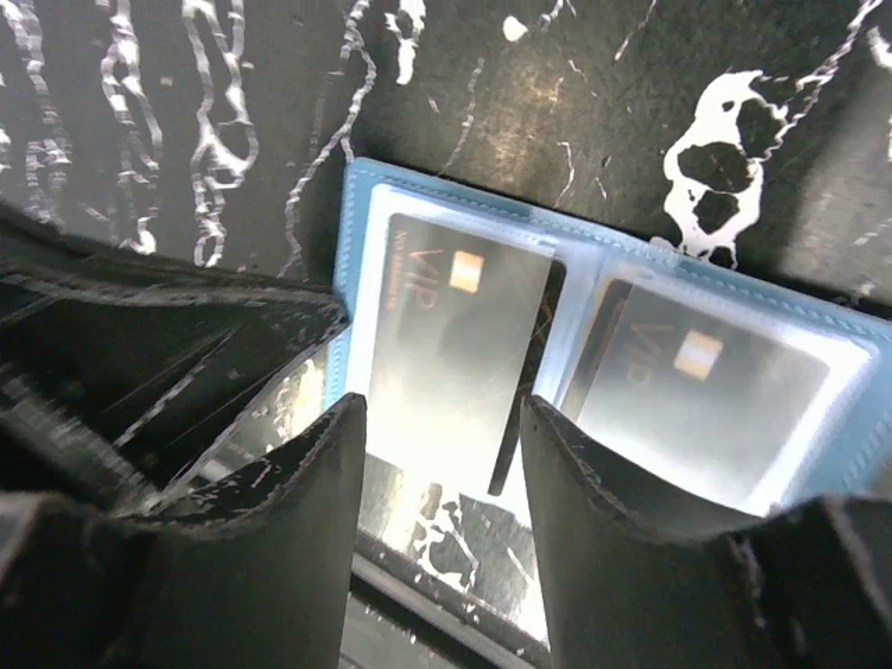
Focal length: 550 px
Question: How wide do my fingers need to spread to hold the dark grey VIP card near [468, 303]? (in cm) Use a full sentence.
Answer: Width-wise, the dark grey VIP card near [468, 303] comes in at 5.4 cm.

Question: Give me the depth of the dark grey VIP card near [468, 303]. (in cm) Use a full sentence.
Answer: From the viewpoint of this photo, the dark grey VIP card near [468, 303] is 16.5 cm away.

